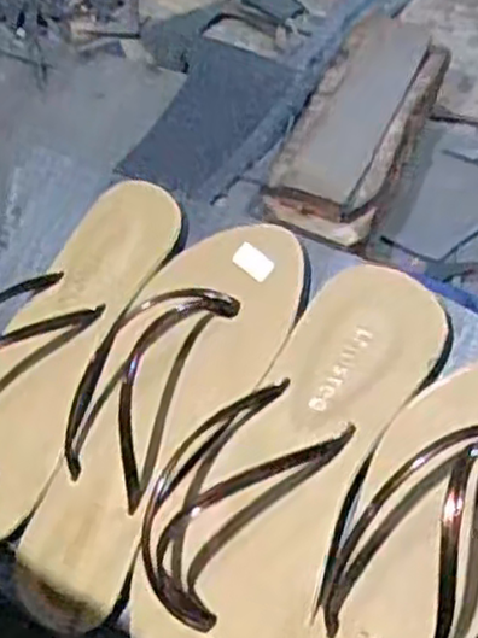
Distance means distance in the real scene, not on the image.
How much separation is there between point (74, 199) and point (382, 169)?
23.3cm

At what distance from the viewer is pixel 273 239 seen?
19.70 inches

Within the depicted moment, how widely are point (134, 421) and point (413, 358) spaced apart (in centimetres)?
15.2

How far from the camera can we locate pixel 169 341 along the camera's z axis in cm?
49.2

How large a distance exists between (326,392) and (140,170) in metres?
0.319

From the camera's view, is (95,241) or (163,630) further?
(95,241)

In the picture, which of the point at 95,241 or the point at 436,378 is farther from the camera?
the point at 95,241

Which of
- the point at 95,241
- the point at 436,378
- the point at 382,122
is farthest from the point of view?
the point at 382,122

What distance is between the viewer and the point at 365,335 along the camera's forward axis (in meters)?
0.461

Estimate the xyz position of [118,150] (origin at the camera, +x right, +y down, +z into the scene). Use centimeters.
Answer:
(-9.7, -13.6, 72.0)

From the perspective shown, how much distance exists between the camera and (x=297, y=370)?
468mm

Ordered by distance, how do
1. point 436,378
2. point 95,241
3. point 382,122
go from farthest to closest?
1. point 382,122
2. point 95,241
3. point 436,378

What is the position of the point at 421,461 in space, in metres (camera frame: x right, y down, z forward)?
(0.083, 0.066, 0.417)

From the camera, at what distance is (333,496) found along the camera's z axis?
0.446 meters

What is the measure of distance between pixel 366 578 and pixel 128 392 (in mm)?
159

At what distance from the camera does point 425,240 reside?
2.297 feet

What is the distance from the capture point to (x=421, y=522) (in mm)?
418

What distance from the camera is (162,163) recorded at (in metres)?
0.711

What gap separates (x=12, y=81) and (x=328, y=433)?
0.466 m

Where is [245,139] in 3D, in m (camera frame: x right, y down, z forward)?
(0.005, -0.147, 0.739)

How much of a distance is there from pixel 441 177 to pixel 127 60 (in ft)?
0.936

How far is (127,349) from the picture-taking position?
0.498 m
